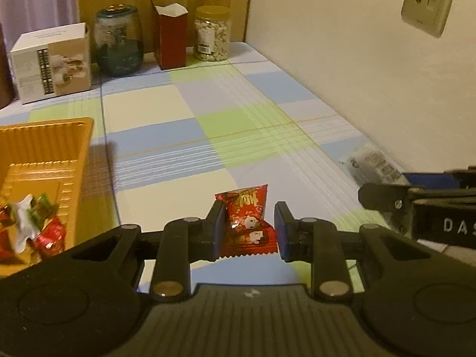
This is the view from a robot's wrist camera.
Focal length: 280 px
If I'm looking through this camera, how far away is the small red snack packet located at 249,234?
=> Roughly 14.1 centimeters
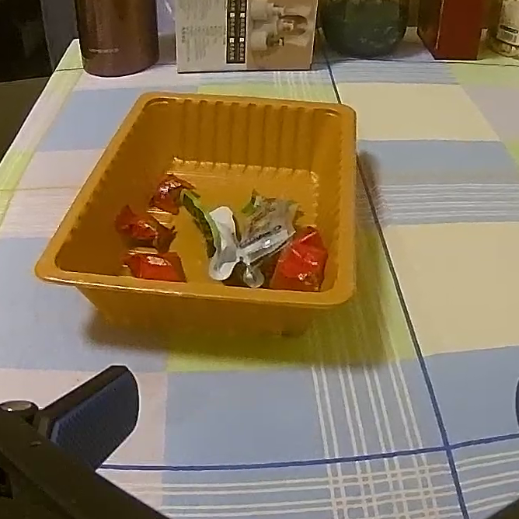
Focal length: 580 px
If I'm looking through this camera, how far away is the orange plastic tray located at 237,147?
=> Roughly 57.1 centimeters
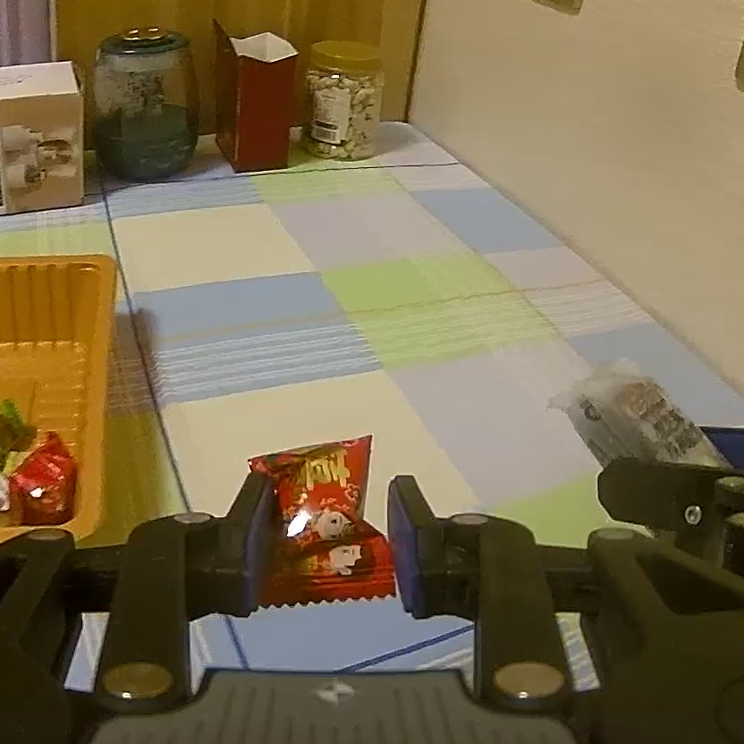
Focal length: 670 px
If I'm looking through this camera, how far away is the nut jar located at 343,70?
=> Roughly 77.8 centimeters
